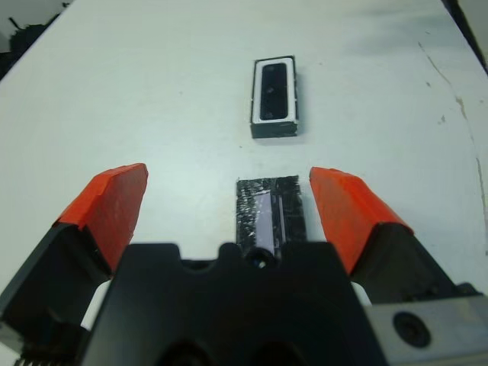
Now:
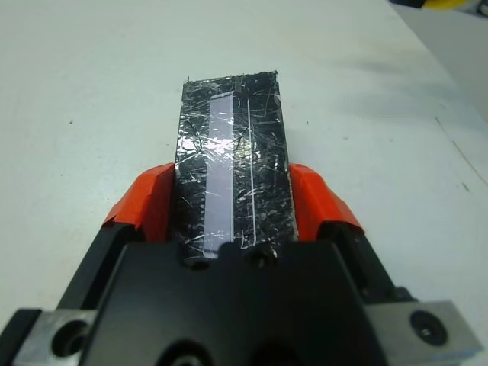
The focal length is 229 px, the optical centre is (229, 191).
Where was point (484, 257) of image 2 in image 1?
[431, 119]
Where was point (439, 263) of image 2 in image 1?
[396, 126]
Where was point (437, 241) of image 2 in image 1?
[398, 115]
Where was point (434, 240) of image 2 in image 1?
[396, 115]
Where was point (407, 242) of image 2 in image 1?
[377, 119]
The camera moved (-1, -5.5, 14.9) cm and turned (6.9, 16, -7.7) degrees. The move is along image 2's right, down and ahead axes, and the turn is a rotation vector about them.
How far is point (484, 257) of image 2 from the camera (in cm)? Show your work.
Match in image 1: (431, 119)
Lens distortion: too large to triangulate
Estimated depth: about 12.4 cm
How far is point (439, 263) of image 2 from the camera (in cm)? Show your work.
Match in image 1: (396, 126)
Lens distortion: small
Without the rotation = (396, 126) rotated by (-6.9, -16, 7.7) degrees = (315, 177)
Parallax in x = 315 - 439 = -124 px
Pixels from centre = 315 - 229 = 86 px
Depth = (focal length * move right - pixels from centre * move ahead) / parallax = (229 * (-1) - 86 * 14.9) / (-124) = (-229 - 1281.4) / (-124) = -1510.4 / (-124) = 12.2 cm
